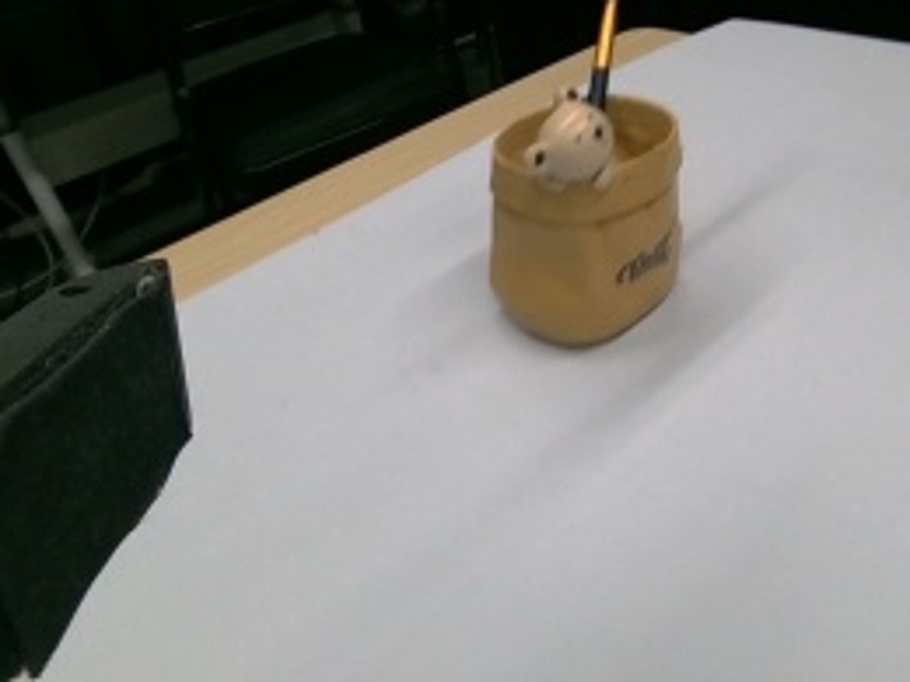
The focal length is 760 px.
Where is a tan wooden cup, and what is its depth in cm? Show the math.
Pixel: (582, 257)
Endpoints: (495, 222), (677, 222)
Size in pixels = 677 − 495 = 182 px
Physical size ≈ 7.4 cm
Distance from the camera = focal length × physical size / size in pixels = 760 × 7.4 / 182 = 30.9 cm
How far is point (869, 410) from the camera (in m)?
0.270
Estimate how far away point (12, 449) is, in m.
0.062
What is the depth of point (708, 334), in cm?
31.5
